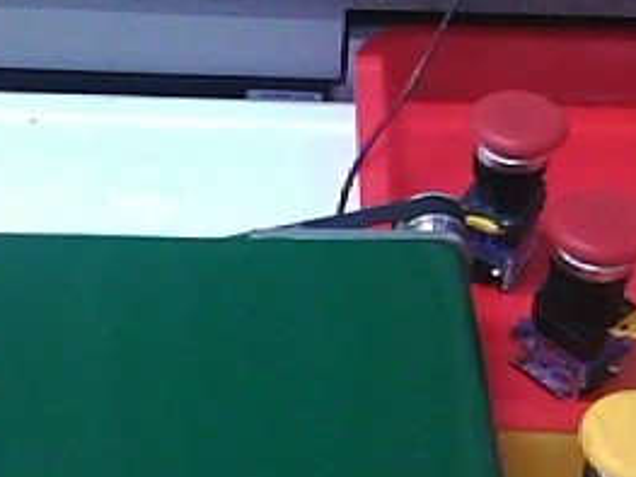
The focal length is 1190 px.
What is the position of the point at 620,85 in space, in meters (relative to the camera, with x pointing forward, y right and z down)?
(0.601, 0.146, -0.073)

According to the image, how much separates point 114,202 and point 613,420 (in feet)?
0.88

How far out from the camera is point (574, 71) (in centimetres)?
59.5

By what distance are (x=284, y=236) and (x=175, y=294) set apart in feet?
0.16

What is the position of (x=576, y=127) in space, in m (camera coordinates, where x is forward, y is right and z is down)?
(0.599, 0.125, -0.053)

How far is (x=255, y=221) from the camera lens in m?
0.54

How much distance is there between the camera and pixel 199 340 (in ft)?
1.26

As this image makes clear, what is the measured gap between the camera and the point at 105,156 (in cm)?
56.8

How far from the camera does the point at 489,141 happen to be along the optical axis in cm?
46.4

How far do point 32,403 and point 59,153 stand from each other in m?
0.23

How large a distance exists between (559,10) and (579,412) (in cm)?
22.3

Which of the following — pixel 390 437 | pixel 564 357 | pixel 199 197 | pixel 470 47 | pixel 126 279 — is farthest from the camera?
pixel 470 47

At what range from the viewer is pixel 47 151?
22.43 inches

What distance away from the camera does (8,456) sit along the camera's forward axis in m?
0.34

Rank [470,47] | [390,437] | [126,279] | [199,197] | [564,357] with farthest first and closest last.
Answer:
[470,47]
[199,197]
[564,357]
[126,279]
[390,437]

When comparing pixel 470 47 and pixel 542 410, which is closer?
pixel 542 410

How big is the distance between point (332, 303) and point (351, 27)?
0.722 ft

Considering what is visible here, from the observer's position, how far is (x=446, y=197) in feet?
1.45

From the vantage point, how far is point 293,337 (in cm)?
38.7

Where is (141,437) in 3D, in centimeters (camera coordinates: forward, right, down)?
(35.3, -5.3, 6.0)

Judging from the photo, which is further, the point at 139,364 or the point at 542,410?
the point at 542,410

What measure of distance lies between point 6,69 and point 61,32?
0.128ft

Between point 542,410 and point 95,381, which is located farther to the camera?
point 542,410
